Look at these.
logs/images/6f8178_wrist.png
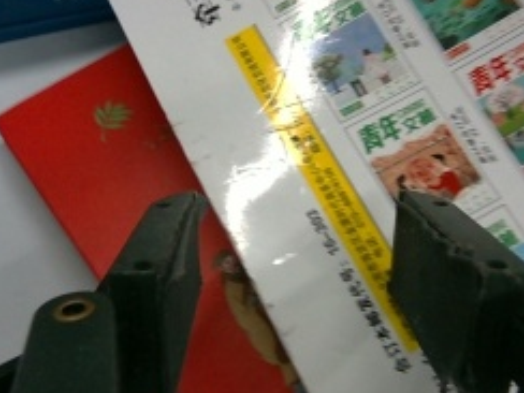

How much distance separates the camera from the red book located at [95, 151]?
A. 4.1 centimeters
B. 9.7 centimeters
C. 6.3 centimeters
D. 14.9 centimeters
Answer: D
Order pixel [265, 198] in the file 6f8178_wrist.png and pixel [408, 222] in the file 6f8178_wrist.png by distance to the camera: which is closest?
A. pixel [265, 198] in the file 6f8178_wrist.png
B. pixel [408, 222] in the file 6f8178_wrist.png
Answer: B
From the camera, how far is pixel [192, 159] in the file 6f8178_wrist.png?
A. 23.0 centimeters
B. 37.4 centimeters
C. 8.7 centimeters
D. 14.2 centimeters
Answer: D
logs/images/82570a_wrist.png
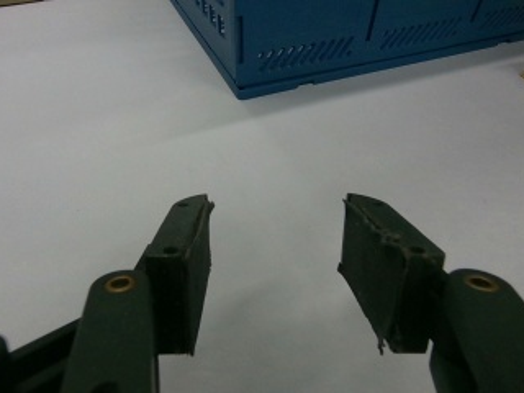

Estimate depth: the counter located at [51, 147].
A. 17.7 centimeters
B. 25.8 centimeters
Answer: A
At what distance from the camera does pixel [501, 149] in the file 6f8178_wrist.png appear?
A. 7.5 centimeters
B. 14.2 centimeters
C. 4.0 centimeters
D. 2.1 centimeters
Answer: B
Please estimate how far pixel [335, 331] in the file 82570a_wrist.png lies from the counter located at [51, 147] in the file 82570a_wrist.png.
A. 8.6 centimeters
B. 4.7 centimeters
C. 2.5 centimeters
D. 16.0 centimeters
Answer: D
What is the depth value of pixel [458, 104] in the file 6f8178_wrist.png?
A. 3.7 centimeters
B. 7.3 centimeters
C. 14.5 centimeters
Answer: C
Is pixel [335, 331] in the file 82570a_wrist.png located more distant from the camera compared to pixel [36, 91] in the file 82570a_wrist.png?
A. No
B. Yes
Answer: A
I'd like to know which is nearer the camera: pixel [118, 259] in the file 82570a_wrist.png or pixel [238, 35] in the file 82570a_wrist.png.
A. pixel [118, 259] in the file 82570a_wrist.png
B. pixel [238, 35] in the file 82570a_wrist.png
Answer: A
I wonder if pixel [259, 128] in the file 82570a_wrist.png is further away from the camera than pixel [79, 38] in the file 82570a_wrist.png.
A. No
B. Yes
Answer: A
